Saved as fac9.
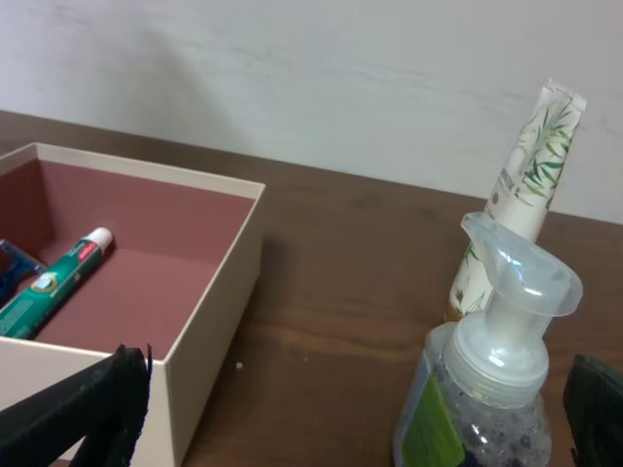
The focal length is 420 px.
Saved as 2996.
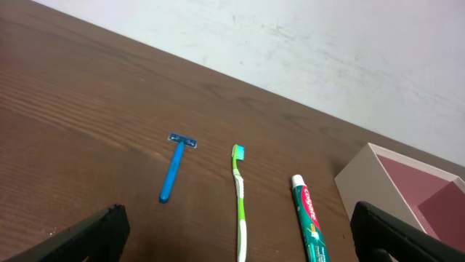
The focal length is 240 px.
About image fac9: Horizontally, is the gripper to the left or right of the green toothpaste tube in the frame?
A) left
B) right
B

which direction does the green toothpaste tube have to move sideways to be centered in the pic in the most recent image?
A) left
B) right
A

